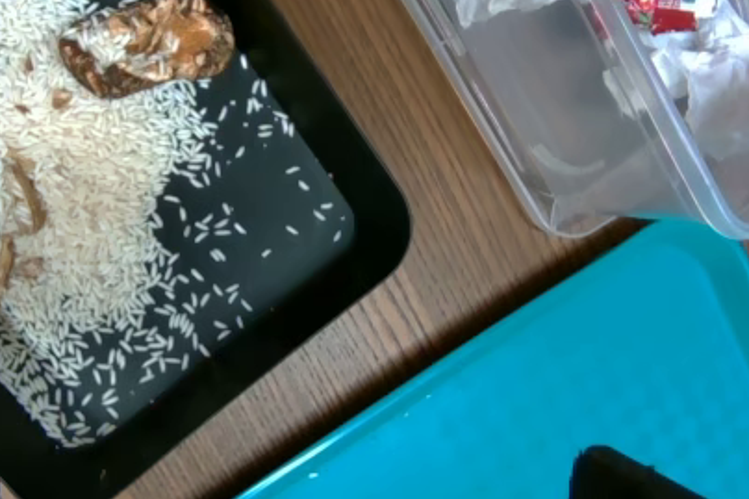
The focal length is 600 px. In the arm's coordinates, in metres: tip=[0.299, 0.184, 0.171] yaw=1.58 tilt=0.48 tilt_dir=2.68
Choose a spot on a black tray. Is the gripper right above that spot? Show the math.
Black tray: at (330, 273)
Going straight down, the gripper lands at: (193, 319)
Gap right in the picture ~ 0.061 m
Gap up in the picture ~ 0.019 m
Picture right, in the arm's axes = (cos(yaw), sin(yaw)) = (cos(1.58), sin(1.58)) = (-0.009, 1.000)
Picture up, in the arm's axes = (-sin(yaw), cos(yaw)) = (-1.000, -0.009)
Move = gap right * picture right + gap up * picture up = 0.061 * (-0.009, 1.000) + 0.019 * (-1.000, -0.009) = (-0.020, 0.061) m
New position = tip + move = (0.299, 0.184) + (-0.020, 0.061) = (0.279, 0.245) m
Length of the move = sqrt((-0.020)**2 + 0.061**2) = 0.064 m
Lined up (within 0.02 m)? 0.064 >= 0.02, so no
